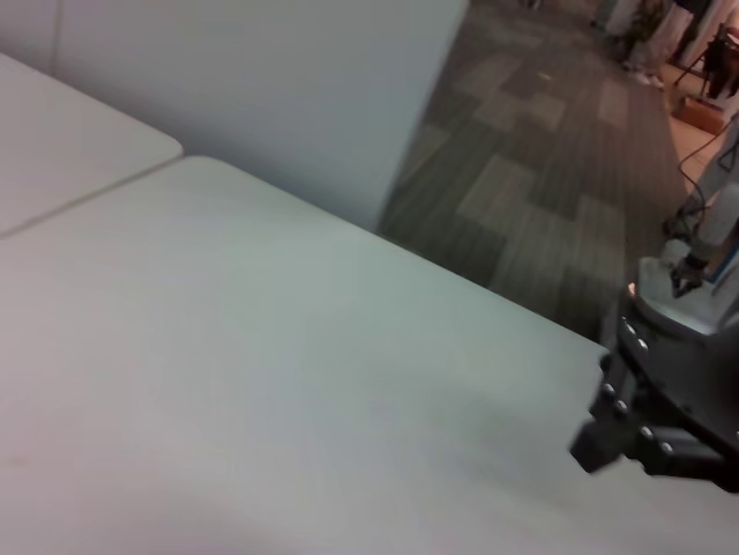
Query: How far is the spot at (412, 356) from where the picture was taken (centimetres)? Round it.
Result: 54
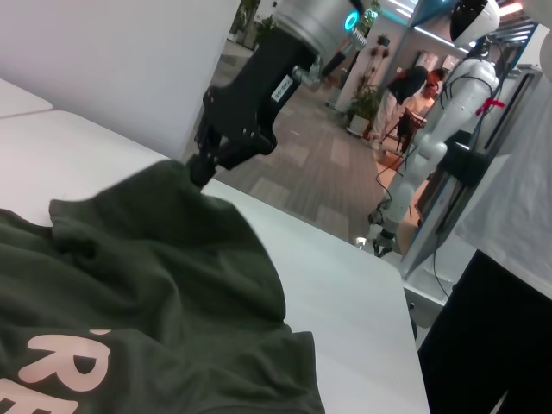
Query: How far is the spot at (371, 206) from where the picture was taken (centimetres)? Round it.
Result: 399
